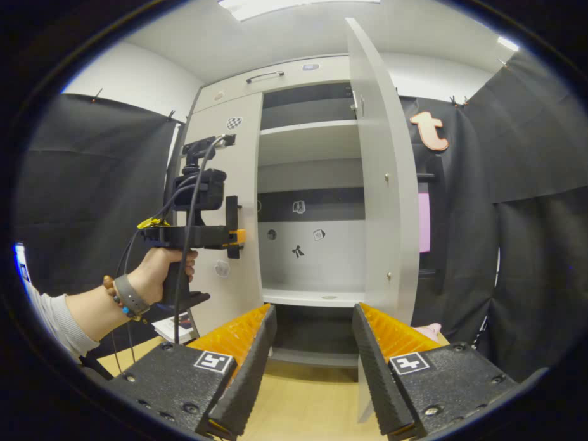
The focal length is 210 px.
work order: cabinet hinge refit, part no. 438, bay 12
### what is distance of the bottom shelf seen at (313,298) to the camera
(Unit: mm)
around 440 mm

### Camera-to-spot at (307,199) range? (Unit: mm)
around 667 mm

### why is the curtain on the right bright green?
it isn't green, the curtain on the right is black.

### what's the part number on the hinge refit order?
the part number is 438.

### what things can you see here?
an open cabinet, shelves, black curtains, a person's arm, a hand-held gripper, a letter t decoration

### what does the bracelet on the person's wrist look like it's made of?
beads

